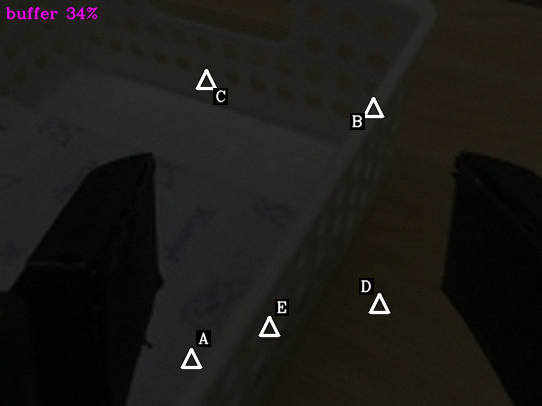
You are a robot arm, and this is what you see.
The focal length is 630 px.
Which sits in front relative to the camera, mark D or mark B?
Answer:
Should be mark B.
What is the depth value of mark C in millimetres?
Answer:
Mark C sits about 318 millimeters away.
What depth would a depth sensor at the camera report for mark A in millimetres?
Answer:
Roughly 228 millimeters.
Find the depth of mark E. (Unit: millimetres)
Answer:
Around 183 millimeters.
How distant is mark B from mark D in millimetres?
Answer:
They're about 85 millimeters apart.
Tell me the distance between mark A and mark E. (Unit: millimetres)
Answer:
Approximately 56 millimeters.
